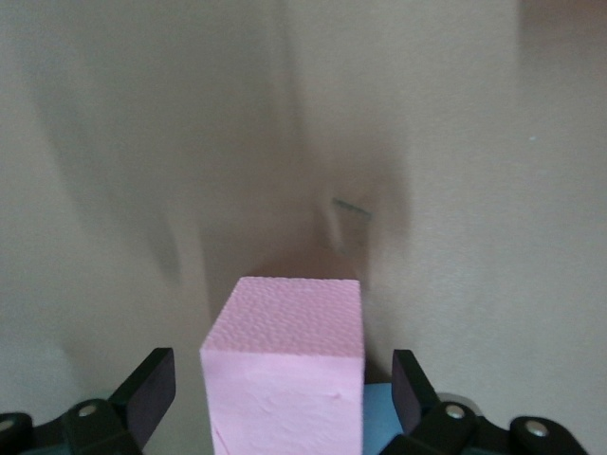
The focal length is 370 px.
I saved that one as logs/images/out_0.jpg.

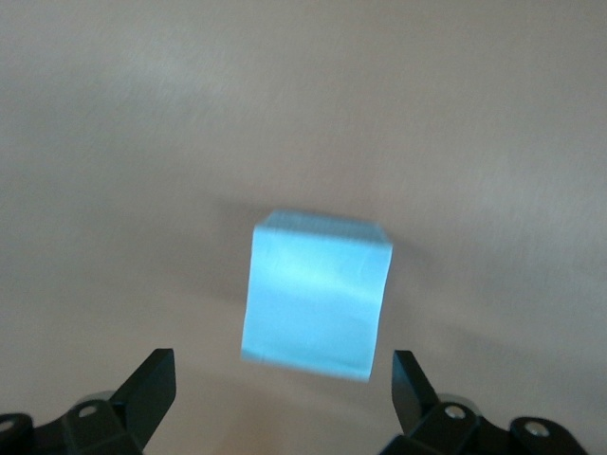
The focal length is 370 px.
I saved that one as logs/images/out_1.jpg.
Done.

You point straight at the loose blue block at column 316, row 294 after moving 15 mm right and 36 mm up.
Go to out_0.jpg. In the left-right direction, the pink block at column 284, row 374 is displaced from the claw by 3 mm right.
